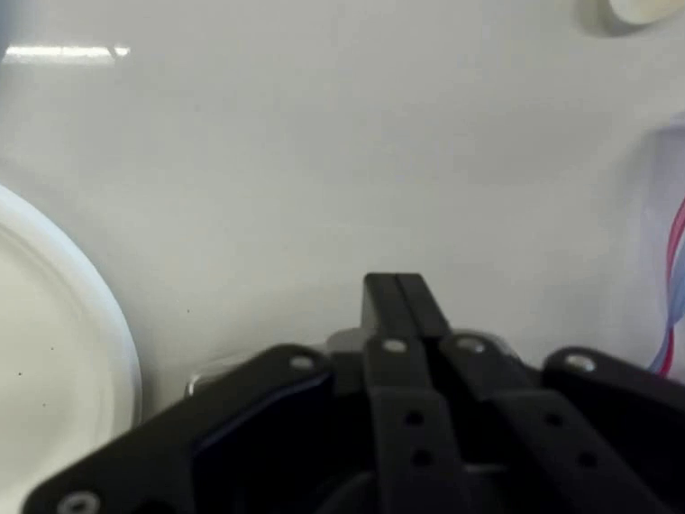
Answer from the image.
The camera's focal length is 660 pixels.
Does the spot at column 60, row 461 fall at a range of less than 43 cm from the camera?
yep
The spot at column 643, row 31 — depth?
The depth is 29.8 cm.
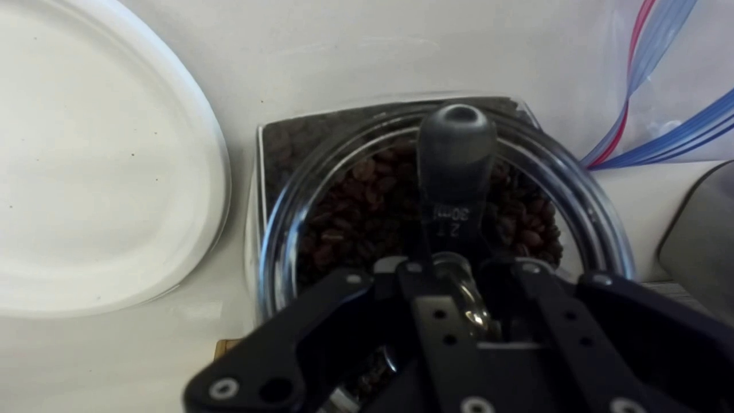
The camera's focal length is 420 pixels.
Does the spot at column 601, row 361 fall at a range of less than 10 cm from the camera?
yep
The spot at column 632, row 124 — depth?
The depth is 30.4 cm.
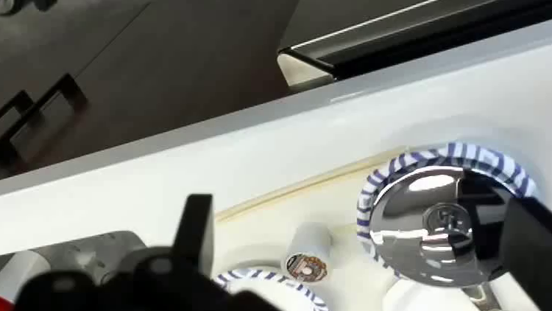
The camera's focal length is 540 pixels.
Does the spot at column 447, row 101 fall at a range of less than 18 cm from the camera?
nope
The spot at column 201, row 253 — depth?
The depth is 12.7 cm.
